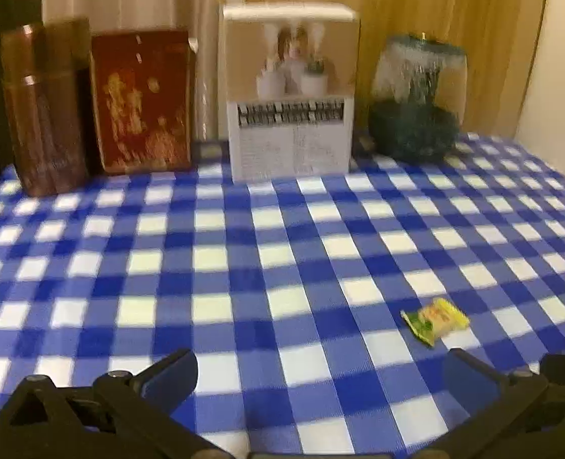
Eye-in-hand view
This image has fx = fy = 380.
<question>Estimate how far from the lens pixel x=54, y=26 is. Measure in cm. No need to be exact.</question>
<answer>30</answer>
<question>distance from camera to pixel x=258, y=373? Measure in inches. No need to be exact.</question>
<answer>8</answer>
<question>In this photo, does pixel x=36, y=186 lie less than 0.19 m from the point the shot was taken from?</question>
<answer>no</answer>
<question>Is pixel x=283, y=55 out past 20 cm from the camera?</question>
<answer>yes</answer>
